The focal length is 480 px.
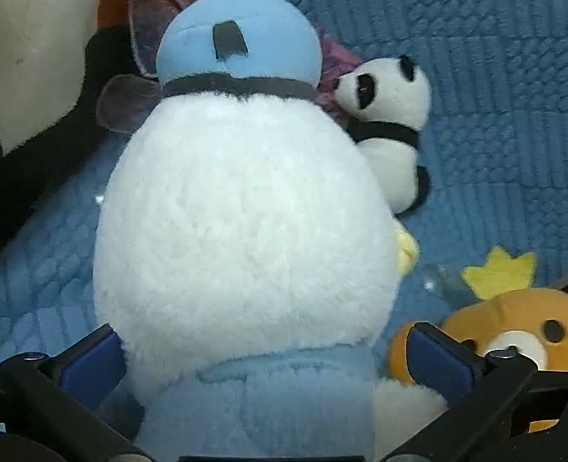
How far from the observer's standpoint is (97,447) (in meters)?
0.06

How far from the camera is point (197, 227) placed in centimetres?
13.4

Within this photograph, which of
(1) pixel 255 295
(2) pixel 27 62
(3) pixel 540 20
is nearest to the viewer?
(1) pixel 255 295

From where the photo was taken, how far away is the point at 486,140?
318mm

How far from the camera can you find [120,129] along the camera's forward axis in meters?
0.26

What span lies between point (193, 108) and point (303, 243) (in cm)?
5.7

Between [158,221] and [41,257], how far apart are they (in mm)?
105

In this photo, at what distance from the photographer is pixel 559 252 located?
352 millimetres

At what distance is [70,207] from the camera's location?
0.23m

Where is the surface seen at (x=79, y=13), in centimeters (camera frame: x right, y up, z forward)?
(-9.4, 10.0, 19.0)

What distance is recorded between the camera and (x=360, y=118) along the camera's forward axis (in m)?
0.29

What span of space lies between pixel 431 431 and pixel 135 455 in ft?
0.15

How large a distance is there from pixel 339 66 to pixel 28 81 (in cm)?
20.2

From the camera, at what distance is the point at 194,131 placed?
14.5 centimetres

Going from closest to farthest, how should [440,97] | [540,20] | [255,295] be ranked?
[255,295]
[540,20]
[440,97]

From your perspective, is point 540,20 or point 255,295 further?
point 540,20

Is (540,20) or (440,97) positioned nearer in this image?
(540,20)

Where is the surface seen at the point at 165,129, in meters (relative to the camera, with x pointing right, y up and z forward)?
(-0.038, 0.033, 0.148)

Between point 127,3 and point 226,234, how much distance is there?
0.619ft

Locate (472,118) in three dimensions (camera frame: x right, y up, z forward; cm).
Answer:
(13.3, 7.8, 31.1)

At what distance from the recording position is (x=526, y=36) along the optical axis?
0.26 metres

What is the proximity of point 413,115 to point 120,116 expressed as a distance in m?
0.18

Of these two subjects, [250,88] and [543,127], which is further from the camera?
[543,127]
